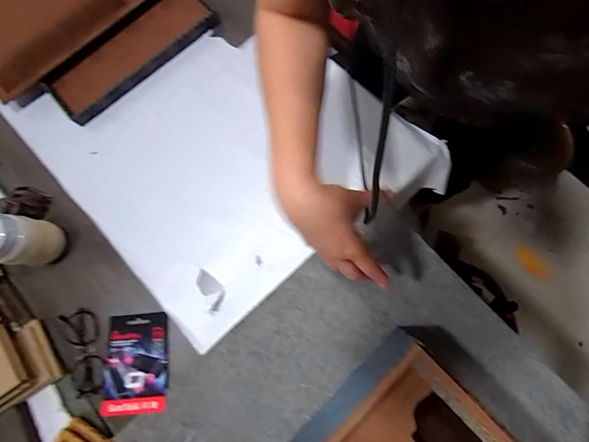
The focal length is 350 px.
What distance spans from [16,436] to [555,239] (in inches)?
65.16

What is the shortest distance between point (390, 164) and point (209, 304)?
0.401 metres

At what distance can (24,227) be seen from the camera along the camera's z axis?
60.6 centimetres

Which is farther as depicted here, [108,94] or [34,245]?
[108,94]

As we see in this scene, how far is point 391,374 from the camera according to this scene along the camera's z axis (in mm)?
440

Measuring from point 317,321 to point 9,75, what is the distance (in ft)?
2.313

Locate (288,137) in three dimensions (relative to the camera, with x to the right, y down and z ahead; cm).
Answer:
(-0.5, -8.4, 35.3)

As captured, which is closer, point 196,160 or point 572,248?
point 196,160

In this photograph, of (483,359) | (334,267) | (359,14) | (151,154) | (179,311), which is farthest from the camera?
(151,154)

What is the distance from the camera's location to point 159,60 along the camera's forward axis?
0.724m

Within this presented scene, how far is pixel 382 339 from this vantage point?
0.578 m

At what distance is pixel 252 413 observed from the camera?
0.585 meters

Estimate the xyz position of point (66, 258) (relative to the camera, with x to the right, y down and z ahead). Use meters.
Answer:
(-0.403, 0.065, 0.671)

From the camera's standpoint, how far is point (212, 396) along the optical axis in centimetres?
59.5

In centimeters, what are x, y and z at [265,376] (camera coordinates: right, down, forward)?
(-4.4, 25.0, 59.3)

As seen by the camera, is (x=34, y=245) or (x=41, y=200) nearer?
(x=34, y=245)

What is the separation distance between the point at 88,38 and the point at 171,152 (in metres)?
0.315

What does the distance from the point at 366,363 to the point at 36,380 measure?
0.524m

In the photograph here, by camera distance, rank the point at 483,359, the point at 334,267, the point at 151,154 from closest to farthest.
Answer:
the point at 334,267 < the point at 483,359 < the point at 151,154

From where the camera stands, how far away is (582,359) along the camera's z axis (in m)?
1.215

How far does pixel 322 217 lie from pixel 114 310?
483mm

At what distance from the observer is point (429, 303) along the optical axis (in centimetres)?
58.1

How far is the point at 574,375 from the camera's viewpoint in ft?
3.955
